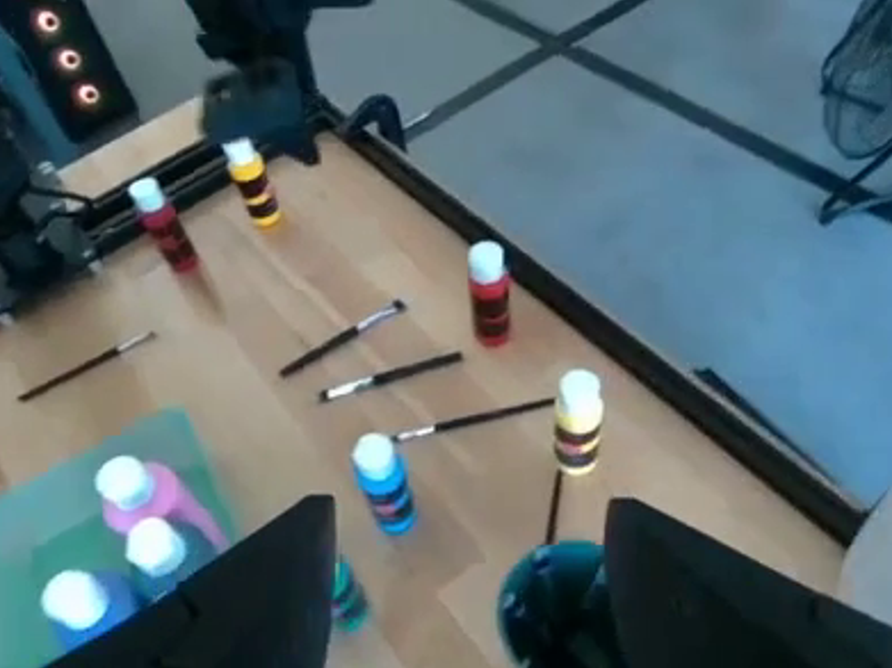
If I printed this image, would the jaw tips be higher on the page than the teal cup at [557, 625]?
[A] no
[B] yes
[B] yes
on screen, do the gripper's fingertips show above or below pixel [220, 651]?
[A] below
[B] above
[B] above
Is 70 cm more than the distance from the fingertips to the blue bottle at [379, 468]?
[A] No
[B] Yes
[B] Yes
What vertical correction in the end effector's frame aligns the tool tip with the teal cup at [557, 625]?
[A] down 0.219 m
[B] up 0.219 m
[A] down 0.219 m
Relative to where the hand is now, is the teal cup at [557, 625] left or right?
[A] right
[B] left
[A] right
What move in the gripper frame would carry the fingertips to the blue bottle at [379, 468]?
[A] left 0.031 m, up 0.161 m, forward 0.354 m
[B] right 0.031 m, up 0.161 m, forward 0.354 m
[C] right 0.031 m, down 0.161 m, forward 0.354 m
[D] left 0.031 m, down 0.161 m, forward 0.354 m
[D] left 0.031 m, down 0.161 m, forward 0.354 m
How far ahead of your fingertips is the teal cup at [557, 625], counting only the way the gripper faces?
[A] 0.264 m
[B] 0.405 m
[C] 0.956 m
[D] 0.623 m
[A] 0.264 m
